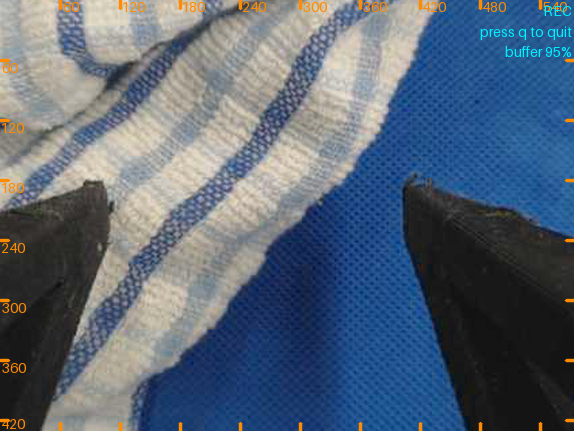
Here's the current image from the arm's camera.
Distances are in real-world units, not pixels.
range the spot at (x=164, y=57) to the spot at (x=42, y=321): 0.056 metres
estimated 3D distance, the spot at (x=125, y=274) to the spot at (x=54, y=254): 0.030 metres
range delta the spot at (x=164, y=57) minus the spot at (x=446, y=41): -0.033 metres
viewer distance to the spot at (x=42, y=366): 0.135 metres
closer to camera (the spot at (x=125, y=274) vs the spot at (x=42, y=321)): The spot at (x=42, y=321)
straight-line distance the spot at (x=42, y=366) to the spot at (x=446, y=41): 0.116 metres
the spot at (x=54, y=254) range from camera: 0.135 metres
